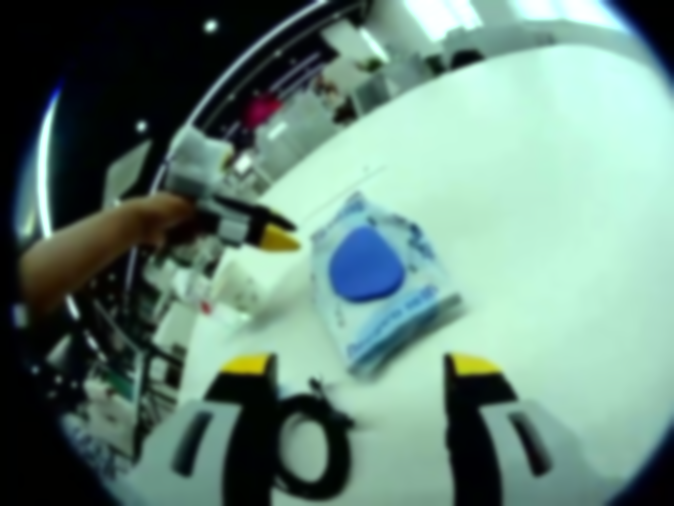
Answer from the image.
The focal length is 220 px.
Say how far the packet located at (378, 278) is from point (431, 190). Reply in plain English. roughly 5.8 in
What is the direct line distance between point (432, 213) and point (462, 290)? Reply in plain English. Somewhere around 4.3 in.
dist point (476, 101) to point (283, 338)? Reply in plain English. About 23.9 in apart.
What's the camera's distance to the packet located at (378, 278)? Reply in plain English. 8.4 in.
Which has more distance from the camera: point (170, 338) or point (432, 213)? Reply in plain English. Point (170, 338), it's more distant.
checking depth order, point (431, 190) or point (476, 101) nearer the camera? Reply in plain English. That would be point (431, 190).
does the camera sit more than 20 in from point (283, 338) no
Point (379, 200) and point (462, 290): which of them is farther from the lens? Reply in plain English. Looks like point (379, 200).
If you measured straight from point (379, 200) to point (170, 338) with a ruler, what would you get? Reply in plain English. About 81.0 in.
